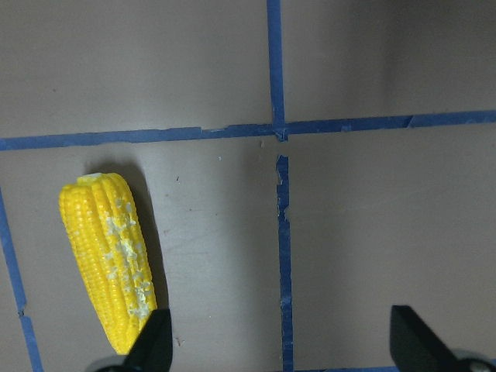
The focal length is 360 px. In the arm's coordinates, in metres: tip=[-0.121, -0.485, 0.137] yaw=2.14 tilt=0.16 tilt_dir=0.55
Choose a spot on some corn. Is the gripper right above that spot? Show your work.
Corn: pixel (97, 204)
Spot straight below the gripper: (265, 209)
Gap right in the image: about -0.122 m
Gap up in the image: about 0.019 m
Image right, in the arm's axes = (cos(yaw), sin(yaw)) = (cos(2.14), sin(2.14)) = (-0.539, 0.842)
Image up, in the arm's axes = (-sin(yaw), cos(yaw)) = (-0.842, -0.539)
Move = gap right * image right + gap up * image up = -0.122 * (-0.539, 0.842) + 0.019 * (-0.842, -0.539) = (0.050, -0.113) m
New position = tip + move = (-0.121, -0.485) + (0.050, -0.113) = (-0.071, -0.598) m
Distance to move = sqrt(0.050^2 + (-0.113)^2) = 0.124 m
Lined up (within 0.02 m)? 0.124 >= 0.02, so no
